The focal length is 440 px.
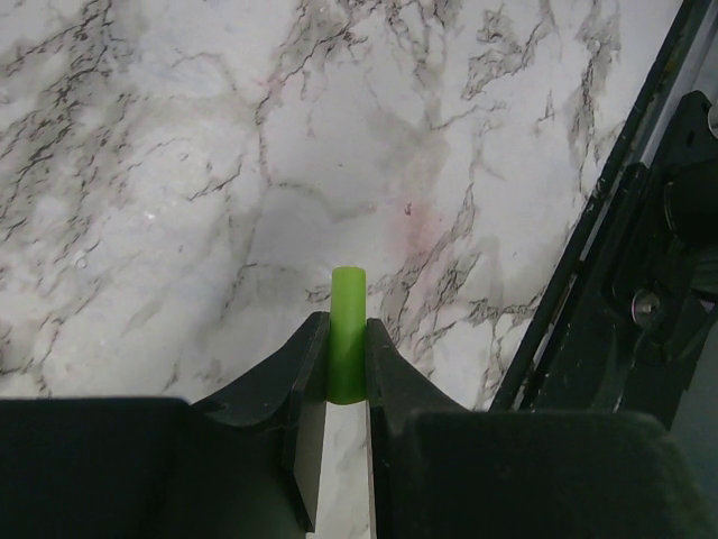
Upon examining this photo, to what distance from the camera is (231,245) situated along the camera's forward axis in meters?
0.20

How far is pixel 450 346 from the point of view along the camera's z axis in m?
0.25

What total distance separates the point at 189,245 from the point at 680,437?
36.2 cm

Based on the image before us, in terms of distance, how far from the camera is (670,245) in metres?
0.31

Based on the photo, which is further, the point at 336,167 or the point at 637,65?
the point at 637,65

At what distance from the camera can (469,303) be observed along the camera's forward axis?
0.26 m

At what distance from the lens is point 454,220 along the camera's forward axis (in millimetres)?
254

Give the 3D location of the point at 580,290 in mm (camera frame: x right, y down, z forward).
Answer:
(148, 10, 295)

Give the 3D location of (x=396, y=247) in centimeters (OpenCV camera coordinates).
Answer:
(1.9, -1.5, 23.7)

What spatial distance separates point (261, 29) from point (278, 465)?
213 millimetres

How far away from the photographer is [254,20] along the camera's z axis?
21.3 cm

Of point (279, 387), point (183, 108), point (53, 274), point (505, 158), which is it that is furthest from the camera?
point (505, 158)

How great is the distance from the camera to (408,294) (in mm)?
239

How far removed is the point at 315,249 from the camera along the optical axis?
0.22m

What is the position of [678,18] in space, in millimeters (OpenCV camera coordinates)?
(260, -210, 357)

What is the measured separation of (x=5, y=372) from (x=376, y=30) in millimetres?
236

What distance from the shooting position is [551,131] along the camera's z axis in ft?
0.95

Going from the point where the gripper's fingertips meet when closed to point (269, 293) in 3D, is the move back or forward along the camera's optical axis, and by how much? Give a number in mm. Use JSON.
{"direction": "forward", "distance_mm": 59}

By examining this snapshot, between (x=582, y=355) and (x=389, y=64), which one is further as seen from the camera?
(x=582, y=355)

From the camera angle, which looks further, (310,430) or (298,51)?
(298,51)

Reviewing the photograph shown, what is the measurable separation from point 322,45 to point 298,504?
0.22m

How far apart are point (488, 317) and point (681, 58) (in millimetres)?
292

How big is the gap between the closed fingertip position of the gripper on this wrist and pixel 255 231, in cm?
8.3

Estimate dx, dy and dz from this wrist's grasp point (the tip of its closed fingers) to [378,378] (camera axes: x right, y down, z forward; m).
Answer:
(0.010, 0.003, -0.059)

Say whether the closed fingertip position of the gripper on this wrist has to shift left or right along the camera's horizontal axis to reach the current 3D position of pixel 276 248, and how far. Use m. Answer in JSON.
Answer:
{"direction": "left", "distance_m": 0.035}

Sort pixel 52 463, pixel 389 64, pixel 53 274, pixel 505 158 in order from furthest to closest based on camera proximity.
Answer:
pixel 505 158
pixel 389 64
pixel 53 274
pixel 52 463

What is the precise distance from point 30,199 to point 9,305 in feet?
0.14
